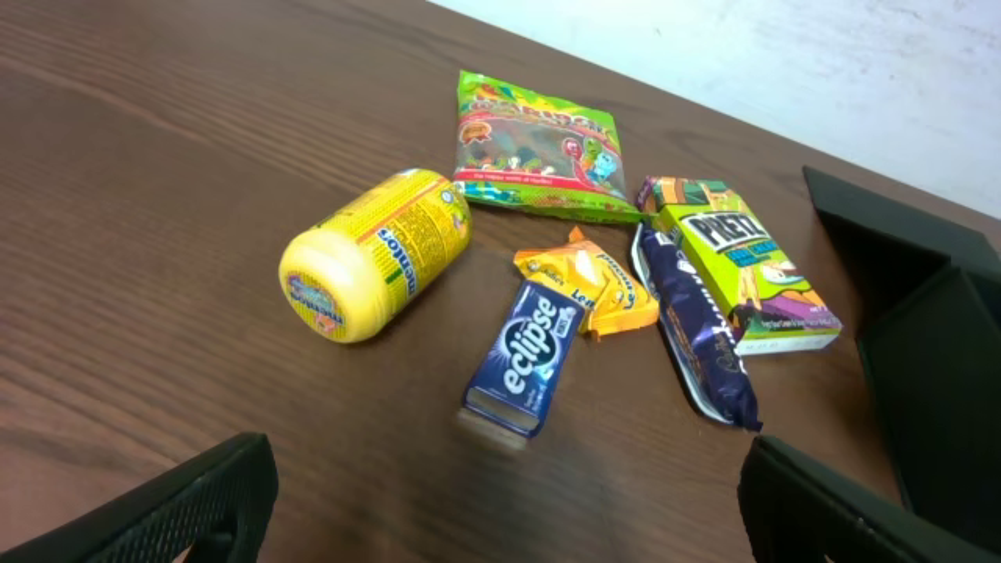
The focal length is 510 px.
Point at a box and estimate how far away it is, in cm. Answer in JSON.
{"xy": [784, 321], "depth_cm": 30.3}
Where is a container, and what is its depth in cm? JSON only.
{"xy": [369, 257], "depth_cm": 22.4}
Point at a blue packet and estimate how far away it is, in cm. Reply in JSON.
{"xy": [512, 383], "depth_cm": 23.7}
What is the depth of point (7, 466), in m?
0.19
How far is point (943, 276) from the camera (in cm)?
30.8
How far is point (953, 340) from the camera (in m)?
0.28
